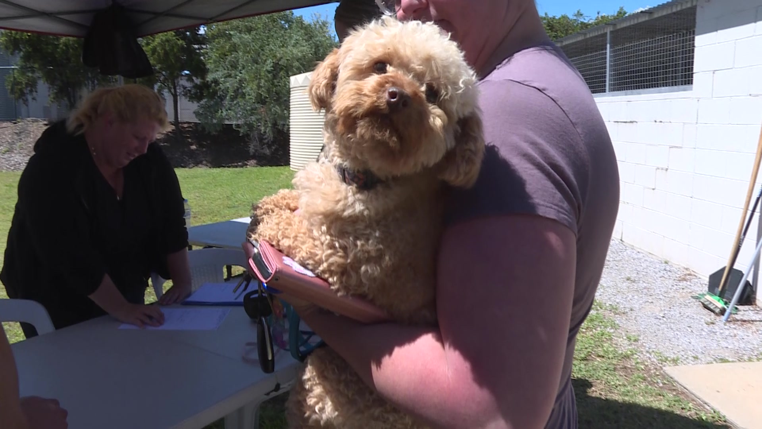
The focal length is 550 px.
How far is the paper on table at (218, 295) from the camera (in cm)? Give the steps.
Endpoints: (182, 303), (247, 291)
True span ~ 38.8 cm
Span in the image = sqrt((247 - 182)**2 + (303 - 291)**2) = 66 px
Depth = focal length * true span / span in the image = 550 * 38.8 / 66 = 323.3 cm
